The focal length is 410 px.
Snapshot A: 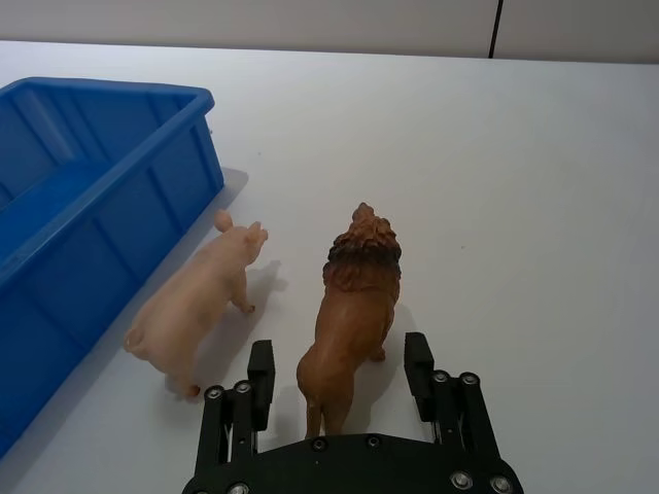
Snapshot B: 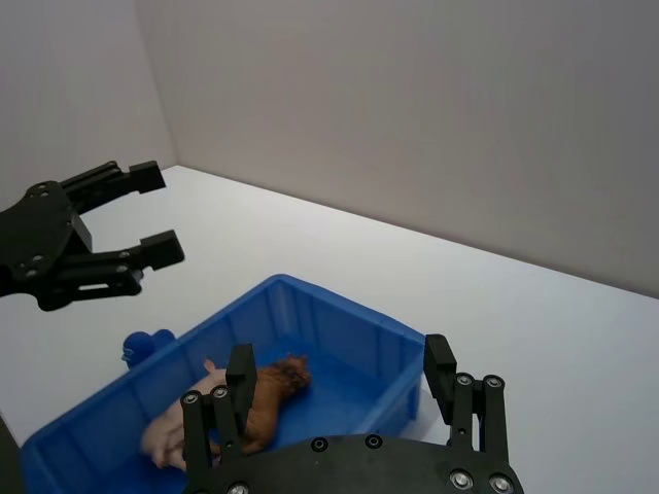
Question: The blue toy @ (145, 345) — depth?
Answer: 37.8 cm

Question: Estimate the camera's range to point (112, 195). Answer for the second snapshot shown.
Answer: 26.3 cm

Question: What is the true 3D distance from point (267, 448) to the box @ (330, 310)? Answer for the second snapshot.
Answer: 12.3 cm

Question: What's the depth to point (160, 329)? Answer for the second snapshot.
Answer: 41.6 cm

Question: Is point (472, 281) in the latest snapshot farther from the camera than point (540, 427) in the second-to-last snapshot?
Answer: yes

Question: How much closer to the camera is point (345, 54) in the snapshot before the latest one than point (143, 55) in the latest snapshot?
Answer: 33.3 cm

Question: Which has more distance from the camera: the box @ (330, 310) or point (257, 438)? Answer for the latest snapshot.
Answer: the box @ (330, 310)

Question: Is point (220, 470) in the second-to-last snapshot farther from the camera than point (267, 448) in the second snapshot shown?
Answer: no

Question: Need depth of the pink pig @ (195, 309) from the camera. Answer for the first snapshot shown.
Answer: 17.9 cm

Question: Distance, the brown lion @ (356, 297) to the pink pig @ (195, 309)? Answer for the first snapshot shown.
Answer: 7.2 cm

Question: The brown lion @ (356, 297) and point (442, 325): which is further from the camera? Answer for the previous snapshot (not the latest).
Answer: point (442, 325)

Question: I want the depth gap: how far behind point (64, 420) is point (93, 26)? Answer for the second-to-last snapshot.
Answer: 37.4 cm

